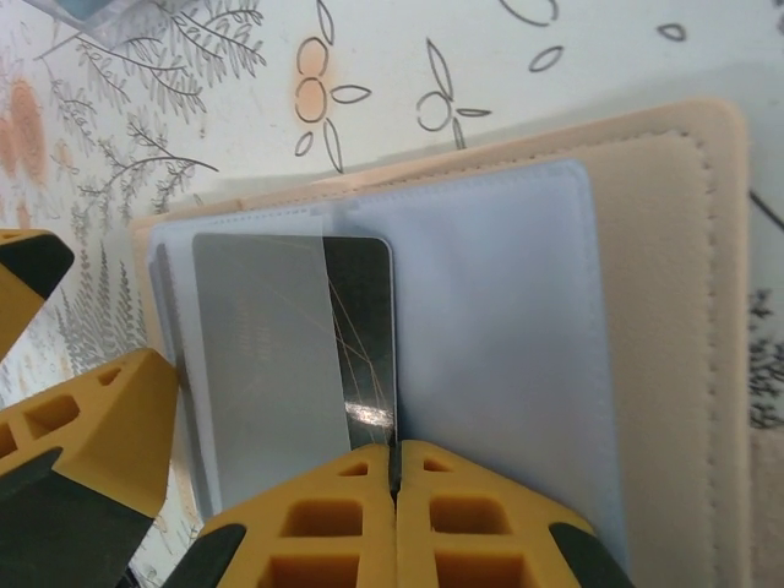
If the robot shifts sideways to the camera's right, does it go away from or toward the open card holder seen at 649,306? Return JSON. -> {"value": "toward"}
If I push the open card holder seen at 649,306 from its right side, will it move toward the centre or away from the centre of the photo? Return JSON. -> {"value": "toward the centre"}
